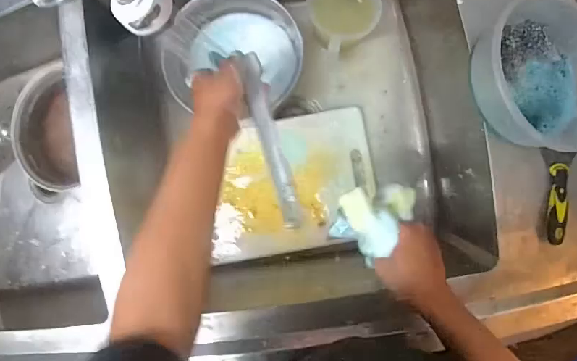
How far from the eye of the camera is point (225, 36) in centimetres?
79.2

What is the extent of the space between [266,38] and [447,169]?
0.415 metres

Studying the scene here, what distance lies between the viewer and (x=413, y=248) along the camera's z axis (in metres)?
0.465

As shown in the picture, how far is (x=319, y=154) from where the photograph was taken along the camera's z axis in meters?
0.843

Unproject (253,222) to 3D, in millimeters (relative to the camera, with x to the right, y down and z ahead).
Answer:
(-66, 80, 843)

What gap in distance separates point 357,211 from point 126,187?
35.6cm

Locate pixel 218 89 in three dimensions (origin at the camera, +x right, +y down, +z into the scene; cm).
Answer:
(-7.0, -9.4, 44.8)

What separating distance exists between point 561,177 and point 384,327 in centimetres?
31.6

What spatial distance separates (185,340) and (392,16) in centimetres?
72.2

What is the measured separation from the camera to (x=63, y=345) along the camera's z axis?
585 millimetres

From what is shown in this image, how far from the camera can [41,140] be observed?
815 millimetres

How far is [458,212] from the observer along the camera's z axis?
820mm

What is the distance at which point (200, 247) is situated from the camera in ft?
1.312

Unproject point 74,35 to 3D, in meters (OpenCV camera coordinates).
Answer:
(-0.291, -0.212, 0.550)

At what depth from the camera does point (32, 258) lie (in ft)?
2.901

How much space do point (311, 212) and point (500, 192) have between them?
0.393 meters

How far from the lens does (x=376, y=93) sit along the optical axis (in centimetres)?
84.8
